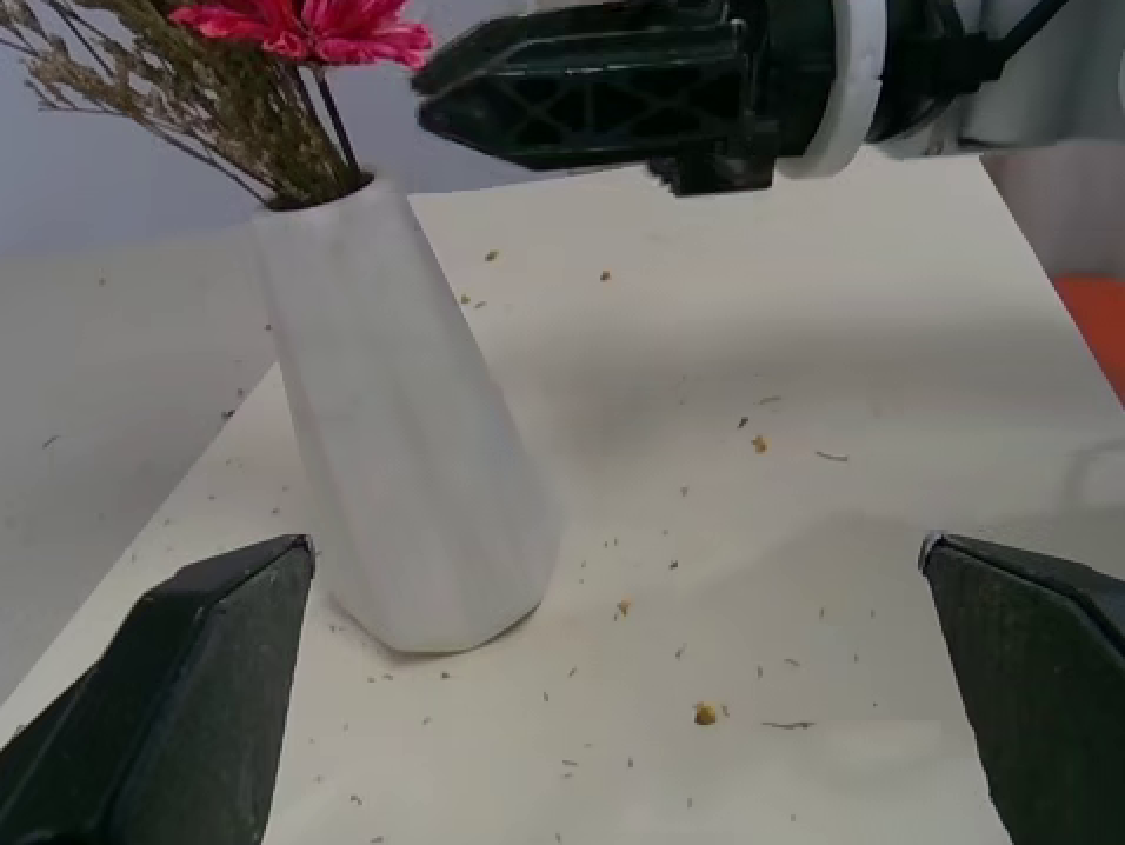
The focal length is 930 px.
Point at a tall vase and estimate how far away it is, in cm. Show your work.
Pixel: (441, 523)
Endpoints: (277, 213), (486, 640)
Apparent size = sqrt((486 - 277)**2 + (640 - 213)**2) = 475 px
Actual size ~ 13.9 cm
Depth = focal length * actual size / apparent size = 930 * 13.9 / 475 = 27.2 cm
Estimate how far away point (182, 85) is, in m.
0.216
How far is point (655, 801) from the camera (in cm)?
24.0
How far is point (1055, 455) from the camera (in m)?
0.316
